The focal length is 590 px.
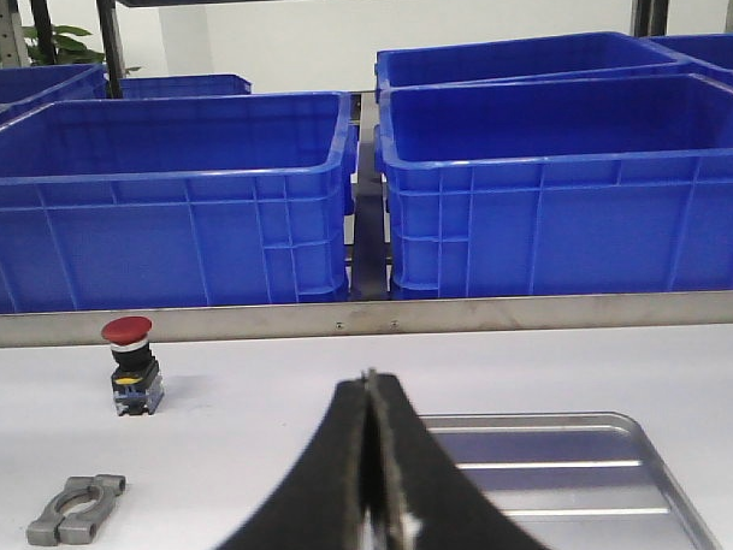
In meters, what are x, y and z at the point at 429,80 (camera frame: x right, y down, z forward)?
(0.113, -0.353, 1.070)

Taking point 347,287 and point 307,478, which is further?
point 347,287

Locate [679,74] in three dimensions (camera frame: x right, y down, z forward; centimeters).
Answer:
(40.4, -26.0, 77.3)

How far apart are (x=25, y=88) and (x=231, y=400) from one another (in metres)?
0.916

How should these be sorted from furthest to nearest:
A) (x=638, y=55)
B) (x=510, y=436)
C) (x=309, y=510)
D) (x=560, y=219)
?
(x=638, y=55), (x=560, y=219), (x=510, y=436), (x=309, y=510)

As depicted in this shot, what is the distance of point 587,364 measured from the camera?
53.5cm

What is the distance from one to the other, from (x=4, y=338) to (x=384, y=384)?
64.2 cm

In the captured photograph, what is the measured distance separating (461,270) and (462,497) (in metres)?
0.519

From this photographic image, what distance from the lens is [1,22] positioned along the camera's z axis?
152.3cm

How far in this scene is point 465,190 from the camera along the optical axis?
1.779 feet

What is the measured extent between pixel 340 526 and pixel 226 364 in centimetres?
51.6

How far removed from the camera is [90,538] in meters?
0.364

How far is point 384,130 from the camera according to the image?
62.9 centimetres

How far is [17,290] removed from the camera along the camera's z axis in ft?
1.992

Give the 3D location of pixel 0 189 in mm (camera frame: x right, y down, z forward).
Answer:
(-340, -79, 549)

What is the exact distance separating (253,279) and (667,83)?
1.942 feet

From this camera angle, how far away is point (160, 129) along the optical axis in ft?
2.699

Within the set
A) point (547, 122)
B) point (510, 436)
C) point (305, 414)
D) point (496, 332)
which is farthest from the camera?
point (547, 122)

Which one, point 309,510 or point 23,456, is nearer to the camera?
point 309,510

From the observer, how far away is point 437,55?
3.470 feet

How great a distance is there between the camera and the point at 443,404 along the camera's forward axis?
48.7 cm

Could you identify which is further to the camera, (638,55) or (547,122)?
(638,55)

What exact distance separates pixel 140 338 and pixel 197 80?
1.805 m
